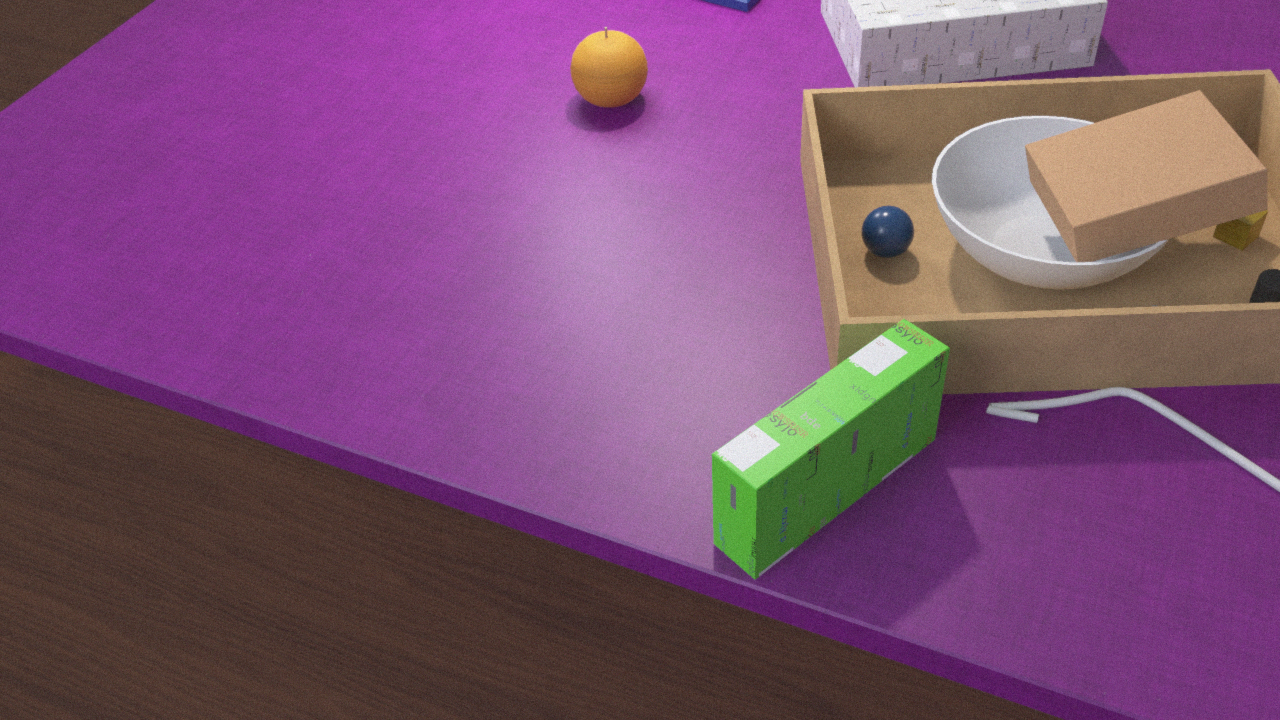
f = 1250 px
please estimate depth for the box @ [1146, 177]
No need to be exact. about 935 mm
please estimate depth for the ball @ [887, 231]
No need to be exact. about 1009 mm
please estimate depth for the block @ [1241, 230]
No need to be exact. about 1012 mm
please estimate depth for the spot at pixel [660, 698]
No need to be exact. about 1573 mm
